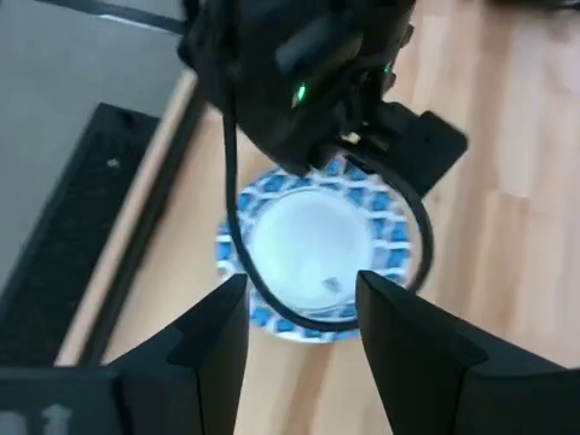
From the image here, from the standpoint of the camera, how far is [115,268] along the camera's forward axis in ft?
1.363

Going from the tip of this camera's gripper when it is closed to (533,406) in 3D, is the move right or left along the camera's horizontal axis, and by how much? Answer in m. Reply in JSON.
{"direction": "right", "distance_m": 0.025}

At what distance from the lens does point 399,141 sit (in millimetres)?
273

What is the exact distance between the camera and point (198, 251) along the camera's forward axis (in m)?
0.438

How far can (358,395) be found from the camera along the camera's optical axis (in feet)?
1.297

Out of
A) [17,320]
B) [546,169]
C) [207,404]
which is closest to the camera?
[207,404]

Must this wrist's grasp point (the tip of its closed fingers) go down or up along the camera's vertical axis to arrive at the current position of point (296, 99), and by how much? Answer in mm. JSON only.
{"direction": "up", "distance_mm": 74}

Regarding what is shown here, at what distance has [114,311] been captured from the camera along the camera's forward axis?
405 millimetres

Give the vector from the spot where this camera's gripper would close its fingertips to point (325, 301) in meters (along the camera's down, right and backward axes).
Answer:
(0.066, 0.033, -0.293)

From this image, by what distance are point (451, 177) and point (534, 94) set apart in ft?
0.547

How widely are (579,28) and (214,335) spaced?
687mm

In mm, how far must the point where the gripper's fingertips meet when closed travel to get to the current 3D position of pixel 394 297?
30

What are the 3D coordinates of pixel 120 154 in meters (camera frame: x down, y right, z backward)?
(-0.128, -0.343, -0.767)

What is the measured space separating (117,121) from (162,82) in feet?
2.784

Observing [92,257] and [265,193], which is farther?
[92,257]

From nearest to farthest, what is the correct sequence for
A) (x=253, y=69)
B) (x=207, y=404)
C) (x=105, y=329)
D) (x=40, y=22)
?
1. (x=207, y=404)
2. (x=253, y=69)
3. (x=105, y=329)
4. (x=40, y=22)

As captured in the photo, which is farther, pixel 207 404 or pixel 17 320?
pixel 17 320

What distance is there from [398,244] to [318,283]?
0.090 m

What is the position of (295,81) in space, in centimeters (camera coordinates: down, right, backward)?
(-5.8, 0.2, -16.8)

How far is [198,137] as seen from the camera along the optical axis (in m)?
0.487

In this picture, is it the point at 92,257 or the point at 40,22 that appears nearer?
the point at 92,257

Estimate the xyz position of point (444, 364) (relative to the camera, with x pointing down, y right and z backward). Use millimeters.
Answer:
(24, 25, -64)

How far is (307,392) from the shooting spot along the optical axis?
39.5 cm

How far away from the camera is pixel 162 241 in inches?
17.36

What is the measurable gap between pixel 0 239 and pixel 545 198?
156.6cm

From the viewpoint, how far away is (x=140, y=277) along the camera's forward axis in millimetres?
426

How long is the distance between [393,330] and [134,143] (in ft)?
2.594
